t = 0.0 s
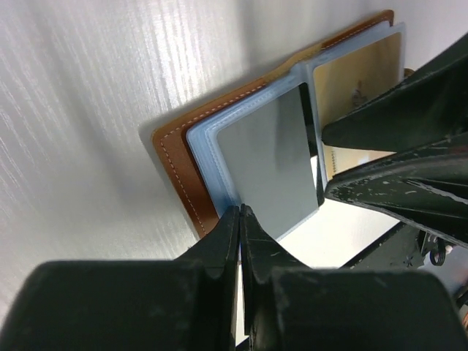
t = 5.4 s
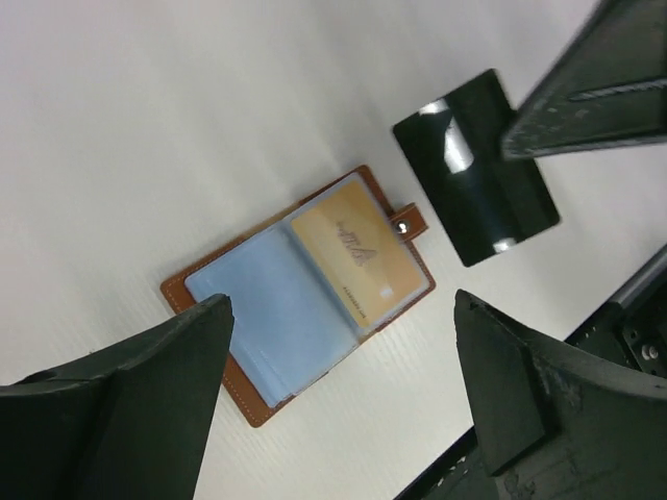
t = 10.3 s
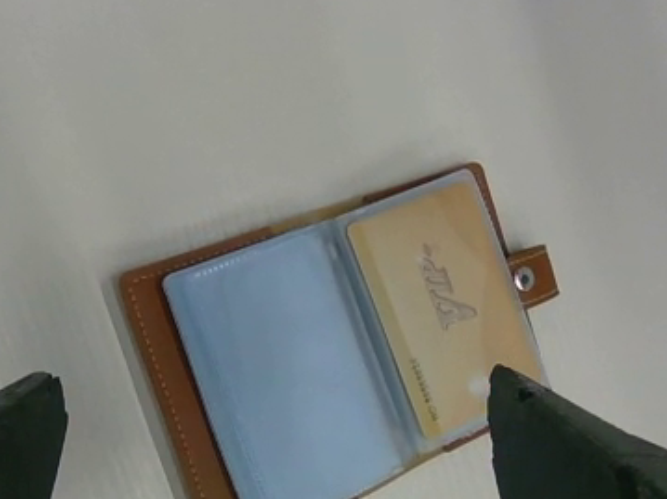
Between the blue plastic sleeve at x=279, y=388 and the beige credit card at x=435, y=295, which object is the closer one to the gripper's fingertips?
blue plastic sleeve
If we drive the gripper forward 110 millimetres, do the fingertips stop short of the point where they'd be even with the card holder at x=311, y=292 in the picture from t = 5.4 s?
No.
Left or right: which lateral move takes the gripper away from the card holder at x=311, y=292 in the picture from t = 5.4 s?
right
